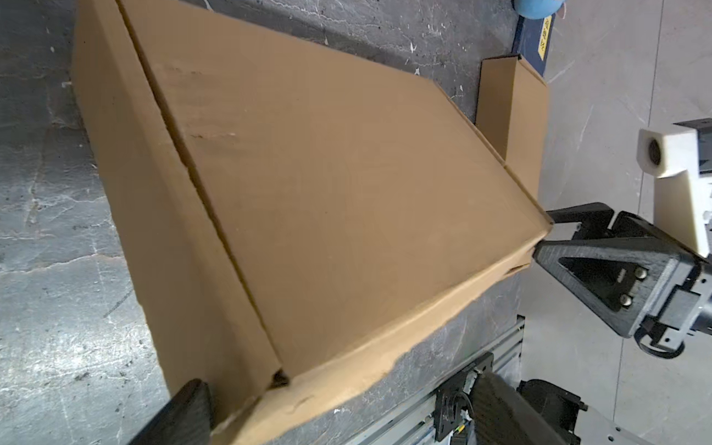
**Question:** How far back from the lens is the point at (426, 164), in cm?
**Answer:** Approximately 22.2cm.

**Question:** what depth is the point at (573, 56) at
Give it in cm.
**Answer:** Approximately 77.8cm.

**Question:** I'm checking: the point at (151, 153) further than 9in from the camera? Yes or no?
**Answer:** No.

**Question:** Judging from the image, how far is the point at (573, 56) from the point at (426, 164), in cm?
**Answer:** Approximately 75.9cm.

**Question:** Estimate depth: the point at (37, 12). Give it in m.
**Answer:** Approximately 0.148m.

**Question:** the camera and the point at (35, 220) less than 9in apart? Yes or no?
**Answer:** Yes.

